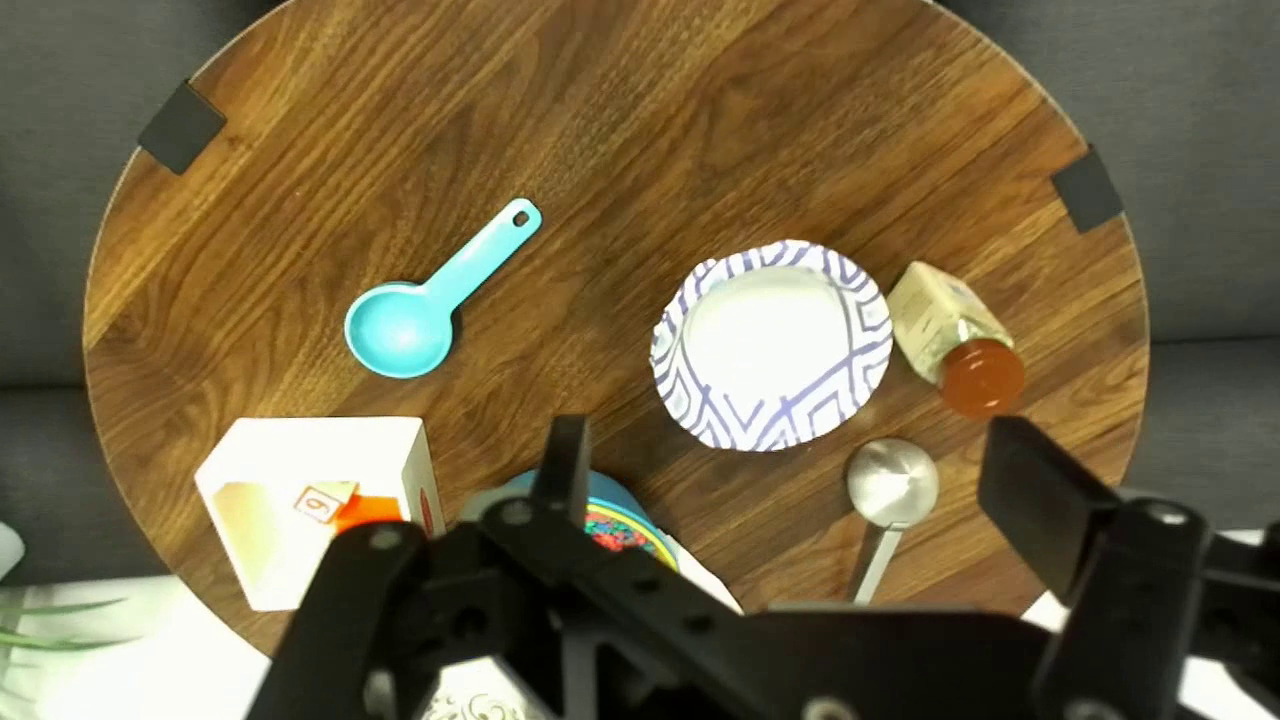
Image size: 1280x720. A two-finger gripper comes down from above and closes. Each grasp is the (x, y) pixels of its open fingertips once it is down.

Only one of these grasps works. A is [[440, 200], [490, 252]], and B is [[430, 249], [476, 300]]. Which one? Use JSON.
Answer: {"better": "B", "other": "finger_hits_object"}

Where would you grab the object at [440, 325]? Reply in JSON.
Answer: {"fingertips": [[427, 246], [477, 306]]}

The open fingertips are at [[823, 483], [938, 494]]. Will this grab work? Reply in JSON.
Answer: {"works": true}

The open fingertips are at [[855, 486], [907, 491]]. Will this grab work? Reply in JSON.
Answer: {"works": false, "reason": "too_narrow"}

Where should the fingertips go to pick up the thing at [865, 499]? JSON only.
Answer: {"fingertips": [[829, 502], [947, 482]]}

